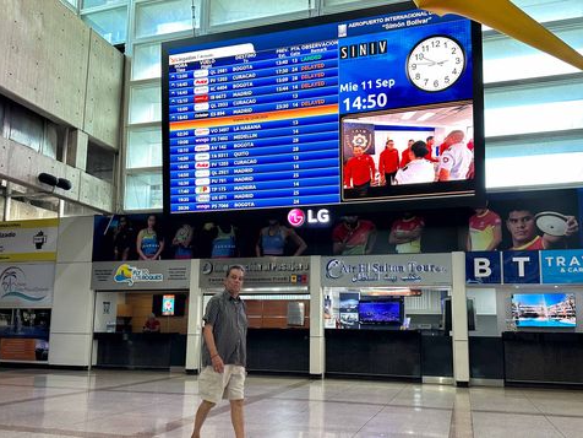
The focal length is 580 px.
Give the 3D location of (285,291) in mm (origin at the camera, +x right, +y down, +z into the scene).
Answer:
(-113, 1492, 11883)

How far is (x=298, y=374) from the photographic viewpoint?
11.7 meters

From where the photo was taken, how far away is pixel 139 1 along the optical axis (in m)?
14.9

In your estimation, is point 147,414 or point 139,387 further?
point 139,387

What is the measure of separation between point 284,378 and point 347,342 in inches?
55.6

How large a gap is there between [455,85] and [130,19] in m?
9.51

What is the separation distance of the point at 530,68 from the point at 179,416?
9.93 meters

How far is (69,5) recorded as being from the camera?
1523 cm

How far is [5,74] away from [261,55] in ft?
15.3

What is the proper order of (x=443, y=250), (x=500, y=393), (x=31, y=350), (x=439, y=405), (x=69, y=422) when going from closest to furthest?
(x=69, y=422) → (x=439, y=405) → (x=500, y=393) → (x=443, y=250) → (x=31, y=350)

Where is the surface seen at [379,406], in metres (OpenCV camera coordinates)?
(1.12, 2.41, 7.38)

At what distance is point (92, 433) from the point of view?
5.22 metres

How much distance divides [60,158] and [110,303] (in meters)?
3.48

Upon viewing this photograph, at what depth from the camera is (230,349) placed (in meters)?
4.36

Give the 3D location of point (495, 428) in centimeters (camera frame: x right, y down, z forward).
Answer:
(210, 216, 592)

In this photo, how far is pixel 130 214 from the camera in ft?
43.5

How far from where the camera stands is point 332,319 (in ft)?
38.8

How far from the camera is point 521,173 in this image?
11.7m

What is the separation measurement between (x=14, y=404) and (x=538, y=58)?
37.5 ft

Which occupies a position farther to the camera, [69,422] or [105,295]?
[105,295]

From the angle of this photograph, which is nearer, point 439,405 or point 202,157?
point 439,405

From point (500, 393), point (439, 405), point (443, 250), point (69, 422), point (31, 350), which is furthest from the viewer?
point (31, 350)

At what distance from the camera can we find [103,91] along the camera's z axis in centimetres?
1375
